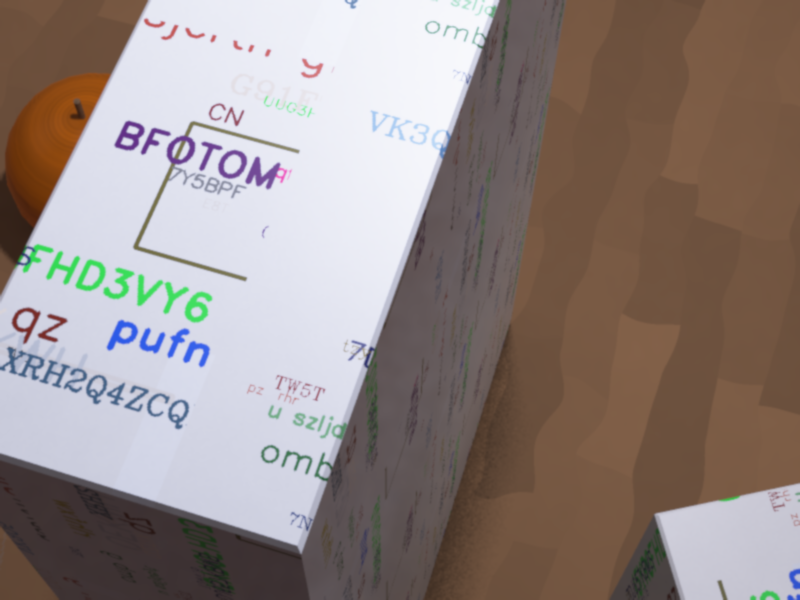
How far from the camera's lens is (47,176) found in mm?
523

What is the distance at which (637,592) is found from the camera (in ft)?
1.184

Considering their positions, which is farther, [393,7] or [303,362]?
[393,7]

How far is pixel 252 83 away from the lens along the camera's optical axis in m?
0.233

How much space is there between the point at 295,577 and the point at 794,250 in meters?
0.412

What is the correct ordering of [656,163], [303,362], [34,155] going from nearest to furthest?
[303,362] → [34,155] → [656,163]

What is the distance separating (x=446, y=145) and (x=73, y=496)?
8.0cm

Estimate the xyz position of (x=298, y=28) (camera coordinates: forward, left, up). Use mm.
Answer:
(238, 17, 46)

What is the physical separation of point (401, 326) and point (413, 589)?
22.5cm

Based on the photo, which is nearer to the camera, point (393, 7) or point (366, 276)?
point (366, 276)

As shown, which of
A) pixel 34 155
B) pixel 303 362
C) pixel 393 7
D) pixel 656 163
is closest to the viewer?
pixel 303 362

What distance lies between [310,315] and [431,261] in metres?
0.043

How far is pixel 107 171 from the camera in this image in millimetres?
225

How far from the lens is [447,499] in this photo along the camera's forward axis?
485 mm

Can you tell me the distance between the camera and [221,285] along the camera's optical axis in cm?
21.6

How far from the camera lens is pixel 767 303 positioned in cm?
56.5

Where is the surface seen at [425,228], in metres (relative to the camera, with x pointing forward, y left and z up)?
(0.231, -0.004, 0.012)

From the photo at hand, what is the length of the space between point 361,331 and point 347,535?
1.85 inches

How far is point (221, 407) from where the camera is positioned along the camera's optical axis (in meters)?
0.207

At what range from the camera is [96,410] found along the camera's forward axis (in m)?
0.206

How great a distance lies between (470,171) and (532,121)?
12.0cm

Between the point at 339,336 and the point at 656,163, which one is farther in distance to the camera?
the point at 656,163

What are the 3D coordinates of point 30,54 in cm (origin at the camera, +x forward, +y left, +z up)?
(61.9, 16.2, 10.8)
